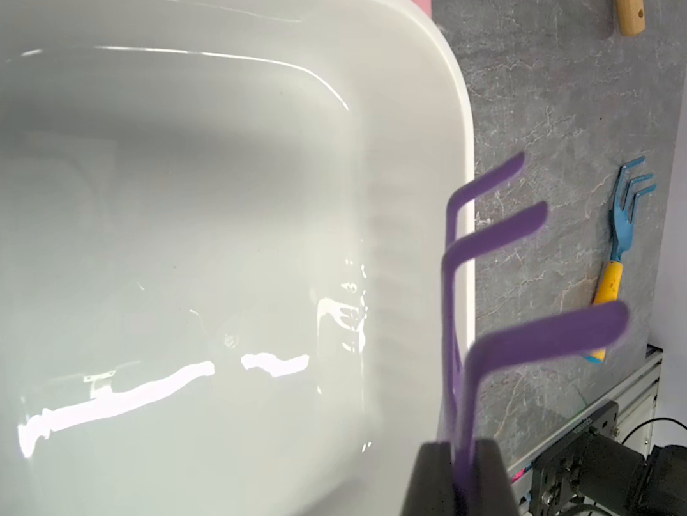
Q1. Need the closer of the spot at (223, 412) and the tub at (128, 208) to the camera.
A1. The tub at (128, 208).

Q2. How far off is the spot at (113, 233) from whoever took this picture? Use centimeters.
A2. Estimated at 16 cm.

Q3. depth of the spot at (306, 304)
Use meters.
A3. Roughly 0.21 m from the viewpoint.

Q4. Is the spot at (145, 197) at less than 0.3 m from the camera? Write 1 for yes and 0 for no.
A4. 1

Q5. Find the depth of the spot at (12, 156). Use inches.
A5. I'd estimate 6 in.

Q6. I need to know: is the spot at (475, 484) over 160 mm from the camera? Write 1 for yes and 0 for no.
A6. 0

